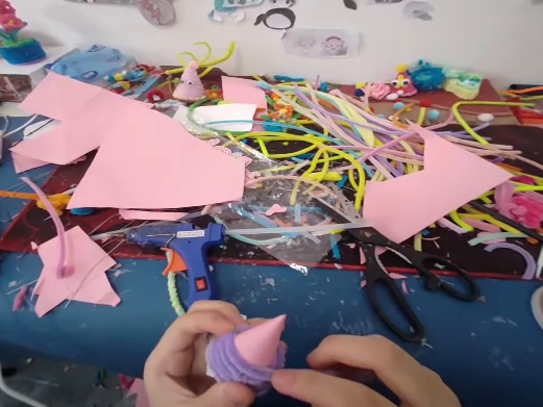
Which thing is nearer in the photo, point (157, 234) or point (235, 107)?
point (157, 234)

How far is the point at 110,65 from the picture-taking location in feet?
1.87

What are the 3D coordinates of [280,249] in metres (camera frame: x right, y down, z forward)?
(0.008, 0.062, 0.365)

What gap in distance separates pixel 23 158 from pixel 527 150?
72.4 cm

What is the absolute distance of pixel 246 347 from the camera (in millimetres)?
188

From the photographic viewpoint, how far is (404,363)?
0.572 ft

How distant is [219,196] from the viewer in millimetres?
397

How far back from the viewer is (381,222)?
0.38 metres

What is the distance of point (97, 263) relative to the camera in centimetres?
35.4

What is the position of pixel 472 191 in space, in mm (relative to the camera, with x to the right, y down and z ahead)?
(218, -21, 380)

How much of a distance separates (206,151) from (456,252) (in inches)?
12.91

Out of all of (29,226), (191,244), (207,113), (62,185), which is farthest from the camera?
(207,113)

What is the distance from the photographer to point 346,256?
365 mm

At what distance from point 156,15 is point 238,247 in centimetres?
56.1

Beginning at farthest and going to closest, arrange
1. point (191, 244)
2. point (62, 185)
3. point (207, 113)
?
point (207, 113), point (62, 185), point (191, 244)

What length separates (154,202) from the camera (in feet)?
1.30

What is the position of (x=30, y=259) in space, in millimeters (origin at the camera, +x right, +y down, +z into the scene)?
(-268, 81, 367)

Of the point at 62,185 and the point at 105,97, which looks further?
the point at 105,97

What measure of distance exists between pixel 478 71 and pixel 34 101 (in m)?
0.80

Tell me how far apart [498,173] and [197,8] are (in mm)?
572

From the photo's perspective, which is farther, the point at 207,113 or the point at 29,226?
the point at 207,113

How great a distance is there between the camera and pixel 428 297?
13.47 inches

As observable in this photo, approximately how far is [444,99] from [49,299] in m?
0.67
